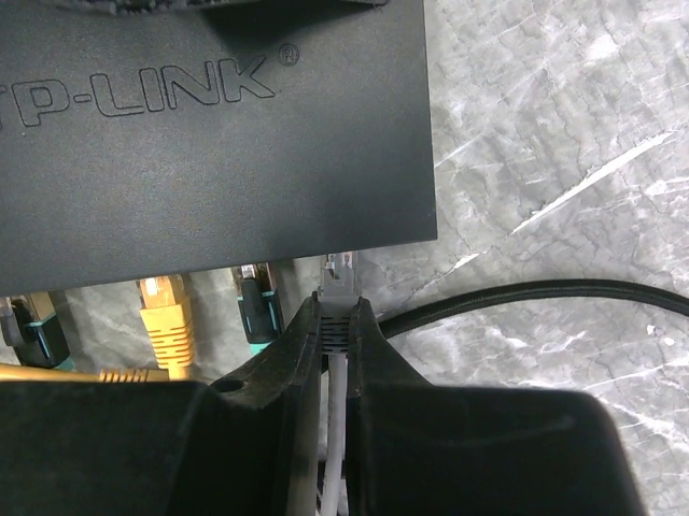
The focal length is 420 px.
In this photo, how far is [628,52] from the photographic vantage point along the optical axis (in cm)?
13.7

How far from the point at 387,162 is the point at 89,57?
3.10 inches

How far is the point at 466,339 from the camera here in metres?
0.163

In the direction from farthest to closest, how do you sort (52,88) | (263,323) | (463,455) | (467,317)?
(467,317), (263,323), (52,88), (463,455)

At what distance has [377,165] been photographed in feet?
0.380

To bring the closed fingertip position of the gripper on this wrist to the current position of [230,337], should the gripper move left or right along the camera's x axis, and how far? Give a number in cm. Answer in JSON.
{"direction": "left", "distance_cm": 3.9}

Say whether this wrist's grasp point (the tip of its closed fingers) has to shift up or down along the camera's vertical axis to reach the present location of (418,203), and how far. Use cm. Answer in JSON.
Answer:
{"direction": "up", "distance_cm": 3.3}

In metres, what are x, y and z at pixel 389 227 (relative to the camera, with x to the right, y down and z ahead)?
(0.010, -0.008, 0.121)

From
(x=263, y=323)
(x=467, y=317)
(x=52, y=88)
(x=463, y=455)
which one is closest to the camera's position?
(x=463, y=455)

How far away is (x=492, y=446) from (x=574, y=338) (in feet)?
0.517

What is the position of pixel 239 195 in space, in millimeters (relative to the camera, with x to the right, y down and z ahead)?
(-31, -17, 115)

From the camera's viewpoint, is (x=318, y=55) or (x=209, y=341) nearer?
(x=318, y=55)

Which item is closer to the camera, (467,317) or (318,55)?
(318,55)

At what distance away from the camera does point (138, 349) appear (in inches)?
6.01

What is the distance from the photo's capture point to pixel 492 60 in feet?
0.440

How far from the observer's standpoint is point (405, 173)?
11.7 cm

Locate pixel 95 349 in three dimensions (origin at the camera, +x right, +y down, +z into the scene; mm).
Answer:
(-93, 34, 152)

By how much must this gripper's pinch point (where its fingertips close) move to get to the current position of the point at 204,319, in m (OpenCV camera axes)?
(-0.048, 0.004, 0.003)

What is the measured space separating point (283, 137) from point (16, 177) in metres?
0.070

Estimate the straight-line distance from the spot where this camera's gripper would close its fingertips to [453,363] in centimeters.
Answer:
5.3

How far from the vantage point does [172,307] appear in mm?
130

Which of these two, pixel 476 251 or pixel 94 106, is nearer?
pixel 94 106

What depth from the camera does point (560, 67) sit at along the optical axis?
136 millimetres

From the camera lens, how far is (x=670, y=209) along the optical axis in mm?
154

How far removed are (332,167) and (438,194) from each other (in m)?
0.046

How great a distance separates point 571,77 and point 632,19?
0.025 metres

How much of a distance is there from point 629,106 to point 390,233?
9.6 cm
